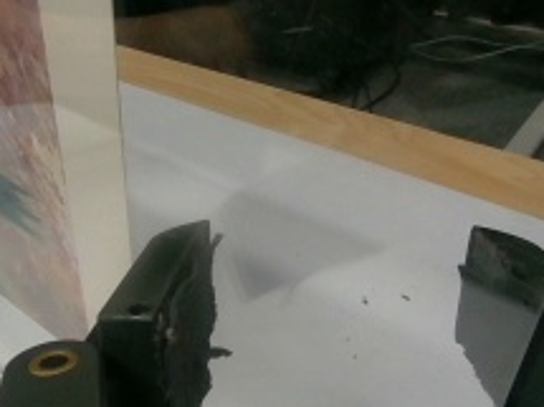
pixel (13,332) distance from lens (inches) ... 10.3
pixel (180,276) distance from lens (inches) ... 3.3
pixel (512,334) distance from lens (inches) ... 2.9
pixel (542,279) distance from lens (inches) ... 2.7
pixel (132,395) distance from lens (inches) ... 2.9
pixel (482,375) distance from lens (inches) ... 3.1
